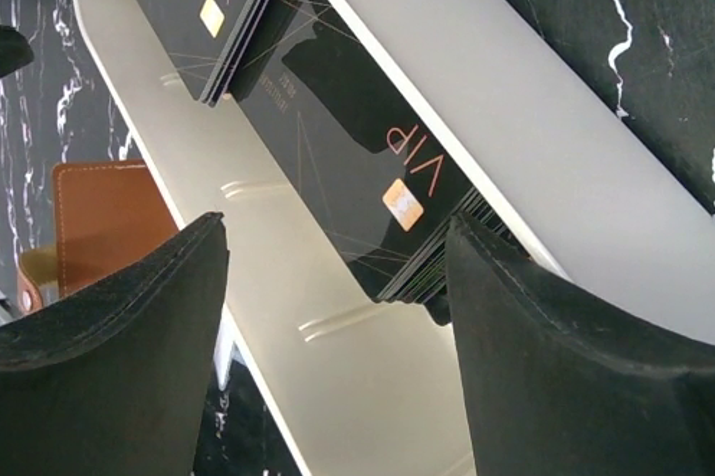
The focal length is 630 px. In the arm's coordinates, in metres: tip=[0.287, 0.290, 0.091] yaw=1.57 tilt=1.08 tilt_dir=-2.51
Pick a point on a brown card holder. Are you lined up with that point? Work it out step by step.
Brown card holder: pixel (114, 220)
Spot straight below the gripper: (377, 218)
Error right in the image: about -0.195 m
Error up in the image: about -0.030 m
Image right, in the arm's axes = (cos(yaw), sin(yaw)) = (cos(1.57), sin(1.57)) = (0.001, 1.000)
Image up, in the arm's axes = (-sin(yaw), cos(yaw)) = (-1.000, 0.001)
Move = error right * image right + error up * image up = -0.195 * (0.001, 1.000) + (-0.030) * (-1.000, 0.001) = (0.030, -0.195) m
Target = tip + move = (0.287, 0.290) + (0.030, -0.195) = (0.317, 0.095) m
Distance to move = sqrt(0.030^2 + (-0.195)^2) = 0.197 m
Lined up (within 0.02 m)? 0.197 >= 0.02, so no
